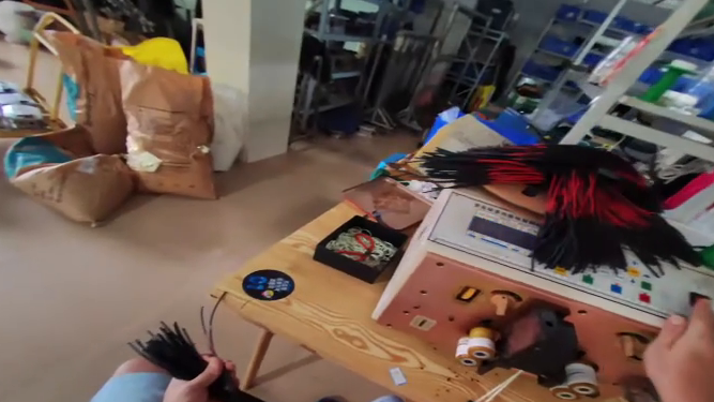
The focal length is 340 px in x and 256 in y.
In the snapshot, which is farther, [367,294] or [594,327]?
[367,294]

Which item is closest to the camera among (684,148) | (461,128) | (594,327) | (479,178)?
(594,327)

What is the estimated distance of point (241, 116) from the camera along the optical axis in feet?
7.78

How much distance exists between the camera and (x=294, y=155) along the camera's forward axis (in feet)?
9.55

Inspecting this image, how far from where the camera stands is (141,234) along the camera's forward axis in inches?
64.69

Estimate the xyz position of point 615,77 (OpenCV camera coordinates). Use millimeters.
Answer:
(498, -305, 712)

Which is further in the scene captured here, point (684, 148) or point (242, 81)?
point (242, 81)

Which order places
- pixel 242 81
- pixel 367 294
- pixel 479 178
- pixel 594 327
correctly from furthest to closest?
pixel 242 81 > pixel 367 294 > pixel 479 178 > pixel 594 327

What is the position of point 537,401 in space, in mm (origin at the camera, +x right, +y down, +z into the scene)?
(332, 483, 520)

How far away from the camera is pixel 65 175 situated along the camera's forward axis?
172.8cm

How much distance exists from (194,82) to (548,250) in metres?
1.91

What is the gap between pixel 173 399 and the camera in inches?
14.73

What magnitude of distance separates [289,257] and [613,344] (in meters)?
0.59

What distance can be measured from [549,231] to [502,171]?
0.490 ft

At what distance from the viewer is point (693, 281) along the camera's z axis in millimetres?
445

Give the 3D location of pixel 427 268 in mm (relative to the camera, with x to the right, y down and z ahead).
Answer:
(96, 122, 441)

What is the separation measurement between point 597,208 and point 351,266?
465 mm

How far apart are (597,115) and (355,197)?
0.62 meters

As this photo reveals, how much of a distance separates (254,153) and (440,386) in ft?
8.09

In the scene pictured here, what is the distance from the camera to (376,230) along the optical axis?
2.831 ft

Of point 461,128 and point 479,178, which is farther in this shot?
point 461,128

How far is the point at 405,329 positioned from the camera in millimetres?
553

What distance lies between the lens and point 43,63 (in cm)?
239.3
